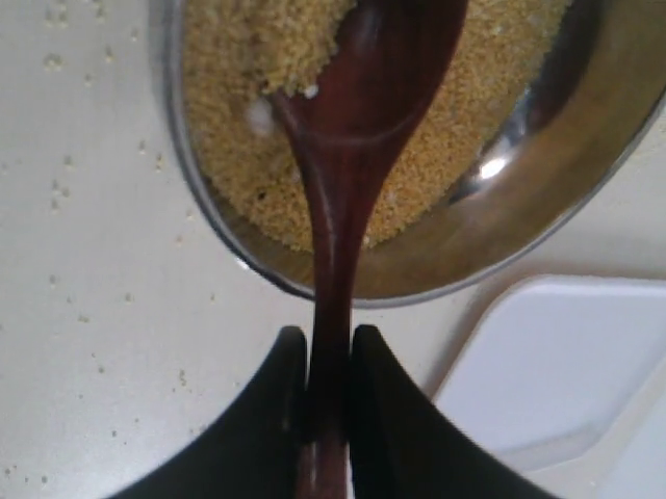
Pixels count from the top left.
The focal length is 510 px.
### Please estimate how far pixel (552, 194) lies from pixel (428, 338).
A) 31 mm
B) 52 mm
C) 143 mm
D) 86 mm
C)

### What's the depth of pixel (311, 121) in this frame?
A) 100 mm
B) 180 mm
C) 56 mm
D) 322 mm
A)

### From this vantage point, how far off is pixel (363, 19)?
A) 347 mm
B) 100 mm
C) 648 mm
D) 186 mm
B)

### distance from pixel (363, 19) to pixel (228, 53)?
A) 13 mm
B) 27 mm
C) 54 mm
B)

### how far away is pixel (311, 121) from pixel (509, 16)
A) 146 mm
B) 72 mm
B)

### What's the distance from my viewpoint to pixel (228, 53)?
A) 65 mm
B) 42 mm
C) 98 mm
C)

